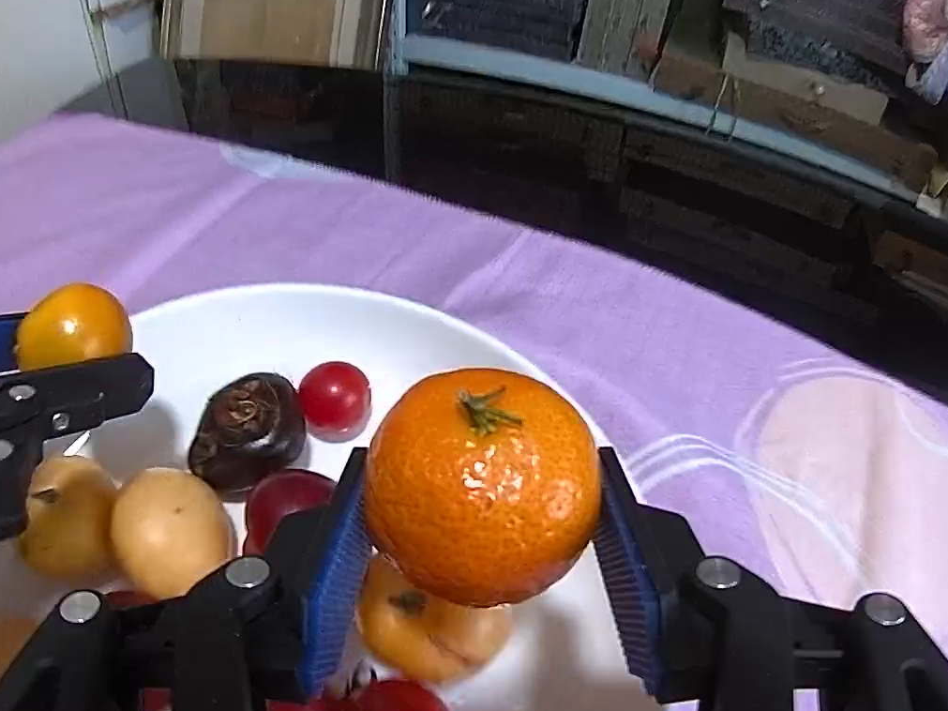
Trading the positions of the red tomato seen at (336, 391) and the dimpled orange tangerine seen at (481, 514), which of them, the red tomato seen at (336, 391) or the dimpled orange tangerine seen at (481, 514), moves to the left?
the dimpled orange tangerine
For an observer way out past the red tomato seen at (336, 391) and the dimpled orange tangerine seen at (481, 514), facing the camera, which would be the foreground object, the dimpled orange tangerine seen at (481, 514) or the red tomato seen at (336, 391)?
the red tomato
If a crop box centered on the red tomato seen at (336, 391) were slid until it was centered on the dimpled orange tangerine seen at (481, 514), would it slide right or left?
right
